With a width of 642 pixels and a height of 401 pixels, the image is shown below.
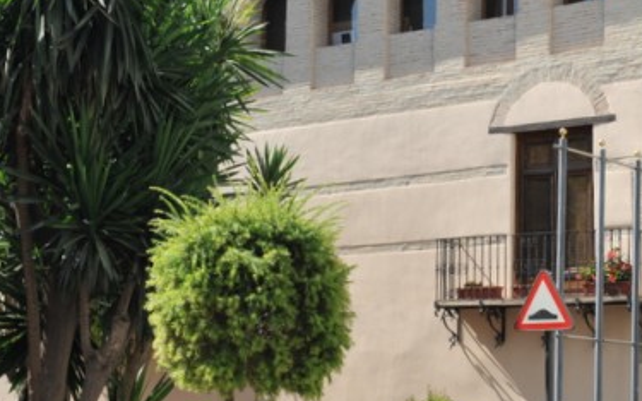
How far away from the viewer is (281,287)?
985 centimetres

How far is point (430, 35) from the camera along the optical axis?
22489mm

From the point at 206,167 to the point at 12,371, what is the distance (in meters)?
3.34

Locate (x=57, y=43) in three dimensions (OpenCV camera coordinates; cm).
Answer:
(-242, -144, 1319)

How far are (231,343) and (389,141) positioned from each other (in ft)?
43.0

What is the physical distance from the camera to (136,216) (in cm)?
1349

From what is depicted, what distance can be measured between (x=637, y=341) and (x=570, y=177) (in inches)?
118

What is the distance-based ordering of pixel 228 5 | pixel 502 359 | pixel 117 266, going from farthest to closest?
pixel 502 359
pixel 228 5
pixel 117 266

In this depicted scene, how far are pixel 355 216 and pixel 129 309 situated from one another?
360 inches

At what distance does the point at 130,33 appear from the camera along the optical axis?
44.5ft

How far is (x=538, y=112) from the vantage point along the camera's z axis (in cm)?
2105

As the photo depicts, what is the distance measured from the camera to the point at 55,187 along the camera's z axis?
13715 millimetres

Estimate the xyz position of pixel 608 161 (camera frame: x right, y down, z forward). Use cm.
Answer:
(396, -53, 1929)

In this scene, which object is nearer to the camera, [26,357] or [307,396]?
[307,396]

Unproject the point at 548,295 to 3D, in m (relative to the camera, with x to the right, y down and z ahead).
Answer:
(2.20, 0.92, 13.55)

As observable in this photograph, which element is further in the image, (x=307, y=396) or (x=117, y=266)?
(x=117, y=266)

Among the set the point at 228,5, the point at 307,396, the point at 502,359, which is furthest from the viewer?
the point at 502,359

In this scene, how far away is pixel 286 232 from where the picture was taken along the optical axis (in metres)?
10.1

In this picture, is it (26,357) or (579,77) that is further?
(579,77)

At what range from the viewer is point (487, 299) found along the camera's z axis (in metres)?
20.4

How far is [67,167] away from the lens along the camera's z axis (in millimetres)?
13735

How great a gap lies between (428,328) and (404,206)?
6.68ft

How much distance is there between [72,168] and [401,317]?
9376mm
